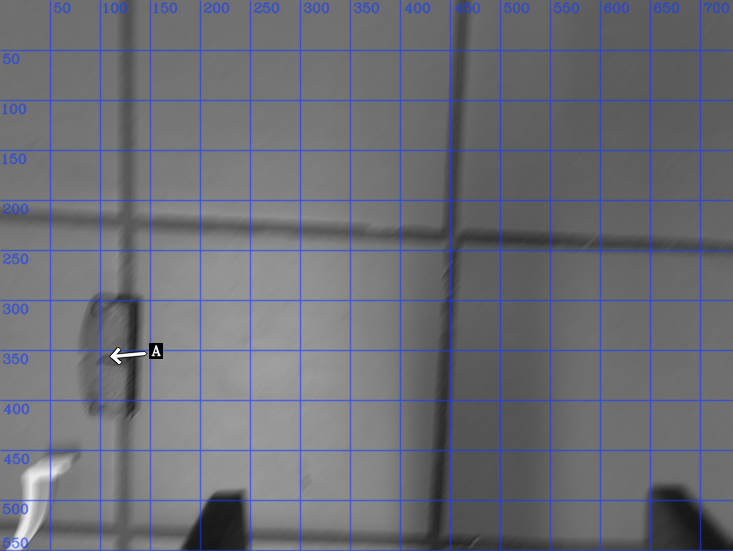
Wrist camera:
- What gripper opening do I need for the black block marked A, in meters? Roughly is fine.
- 0.04 m.
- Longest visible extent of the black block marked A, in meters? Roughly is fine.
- 0.09 m.
